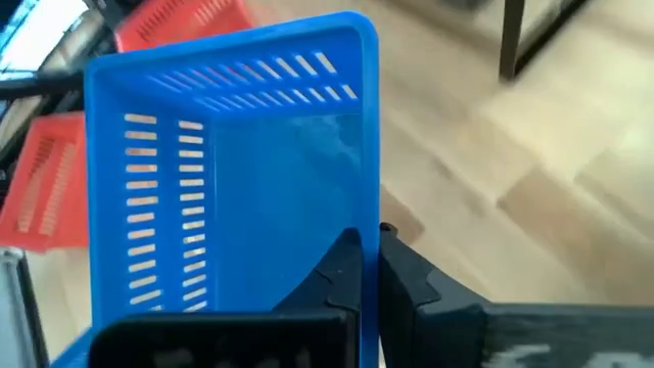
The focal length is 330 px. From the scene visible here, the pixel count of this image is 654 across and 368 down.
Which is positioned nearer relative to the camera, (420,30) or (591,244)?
(591,244)

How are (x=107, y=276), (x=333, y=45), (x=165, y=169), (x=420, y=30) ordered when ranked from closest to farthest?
(x=333, y=45), (x=107, y=276), (x=165, y=169), (x=420, y=30)

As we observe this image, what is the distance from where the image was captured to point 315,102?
0.145 m

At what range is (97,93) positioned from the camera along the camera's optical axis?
11.7 centimetres

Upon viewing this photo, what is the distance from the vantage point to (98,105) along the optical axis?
11.8 centimetres

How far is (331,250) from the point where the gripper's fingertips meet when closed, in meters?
0.025

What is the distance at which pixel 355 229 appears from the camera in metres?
0.104

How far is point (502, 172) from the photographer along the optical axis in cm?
23.0

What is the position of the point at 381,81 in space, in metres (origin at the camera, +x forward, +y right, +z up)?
(0.284, 0.040, 0.089)

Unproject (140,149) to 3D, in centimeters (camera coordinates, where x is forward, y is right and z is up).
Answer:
(13.4, -7.9, 1.4)

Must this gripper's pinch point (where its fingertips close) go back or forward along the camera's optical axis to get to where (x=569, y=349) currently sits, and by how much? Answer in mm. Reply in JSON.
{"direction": "back", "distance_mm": 74}

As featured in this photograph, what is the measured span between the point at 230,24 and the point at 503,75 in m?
0.301

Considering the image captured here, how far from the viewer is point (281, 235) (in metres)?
0.155

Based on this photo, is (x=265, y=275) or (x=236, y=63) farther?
(x=265, y=275)

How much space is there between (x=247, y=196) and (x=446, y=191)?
5.80 inches

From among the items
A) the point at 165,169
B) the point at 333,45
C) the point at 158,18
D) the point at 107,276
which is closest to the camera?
the point at 333,45

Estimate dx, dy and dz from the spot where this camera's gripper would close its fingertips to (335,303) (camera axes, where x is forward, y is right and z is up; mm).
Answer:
(-49, -10, -3)

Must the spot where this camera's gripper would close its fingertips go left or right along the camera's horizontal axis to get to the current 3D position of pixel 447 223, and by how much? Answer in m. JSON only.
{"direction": "right", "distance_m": 0.070}

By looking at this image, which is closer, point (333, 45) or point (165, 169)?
point (333, 45)

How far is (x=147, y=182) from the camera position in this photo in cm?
13.7

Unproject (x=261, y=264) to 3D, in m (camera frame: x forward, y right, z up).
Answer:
(0.156, -0.035, -0.038)

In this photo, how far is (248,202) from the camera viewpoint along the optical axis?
0.526 ft

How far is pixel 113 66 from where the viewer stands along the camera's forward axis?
0.114 m

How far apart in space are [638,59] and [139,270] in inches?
12.21

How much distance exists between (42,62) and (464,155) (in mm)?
683

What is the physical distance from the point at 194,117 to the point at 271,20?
246 millimetres

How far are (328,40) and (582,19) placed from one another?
0.235 meters
